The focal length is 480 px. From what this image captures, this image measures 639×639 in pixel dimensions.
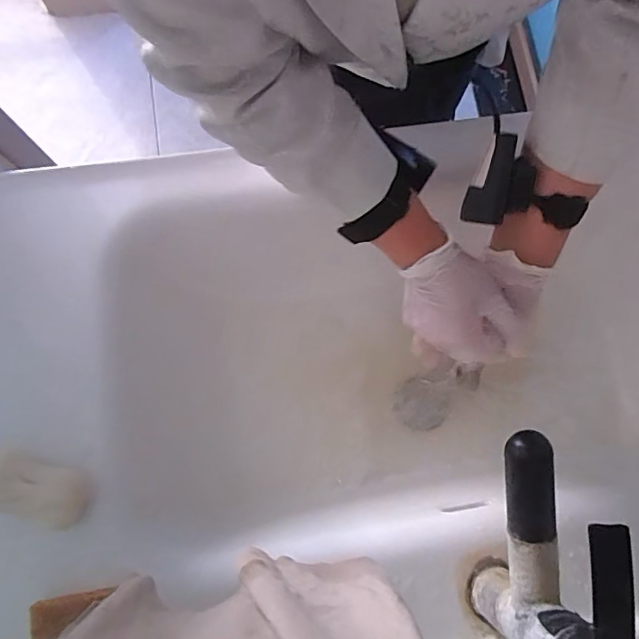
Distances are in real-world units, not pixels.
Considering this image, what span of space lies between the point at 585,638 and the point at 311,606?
0.143 meters

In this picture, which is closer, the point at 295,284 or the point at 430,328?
the point at 430,328

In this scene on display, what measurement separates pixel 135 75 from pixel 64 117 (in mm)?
239

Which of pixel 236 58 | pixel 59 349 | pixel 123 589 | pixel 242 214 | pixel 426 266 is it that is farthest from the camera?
pixel 242 214

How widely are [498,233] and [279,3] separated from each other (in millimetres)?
266

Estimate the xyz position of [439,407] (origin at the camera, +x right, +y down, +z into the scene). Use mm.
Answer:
(139, 102, 548)

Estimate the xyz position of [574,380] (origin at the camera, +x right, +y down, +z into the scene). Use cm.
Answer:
(28.8, 6.9, 53.2)

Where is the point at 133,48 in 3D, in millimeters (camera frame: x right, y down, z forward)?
(-559, -813, 1458)

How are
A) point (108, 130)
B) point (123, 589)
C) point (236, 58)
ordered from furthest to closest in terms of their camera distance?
point (108, 130)
point (123, 589)
point (236, 58)

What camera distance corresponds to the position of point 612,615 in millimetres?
233

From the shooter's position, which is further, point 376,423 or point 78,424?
point 376,423

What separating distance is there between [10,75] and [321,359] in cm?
151.2

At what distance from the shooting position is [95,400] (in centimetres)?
43.9

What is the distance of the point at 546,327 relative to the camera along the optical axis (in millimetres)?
554

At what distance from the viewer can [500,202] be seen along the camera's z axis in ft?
1.226

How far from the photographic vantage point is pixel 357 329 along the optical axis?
578 millimetres

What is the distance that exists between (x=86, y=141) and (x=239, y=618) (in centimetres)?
141.2

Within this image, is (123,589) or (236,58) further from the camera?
(123,589)

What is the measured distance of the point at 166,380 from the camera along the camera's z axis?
0.491 metres

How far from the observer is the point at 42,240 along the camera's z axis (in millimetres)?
473

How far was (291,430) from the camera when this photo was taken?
1.782 feet

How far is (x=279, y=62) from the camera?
0.311 m

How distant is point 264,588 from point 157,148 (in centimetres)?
136.8
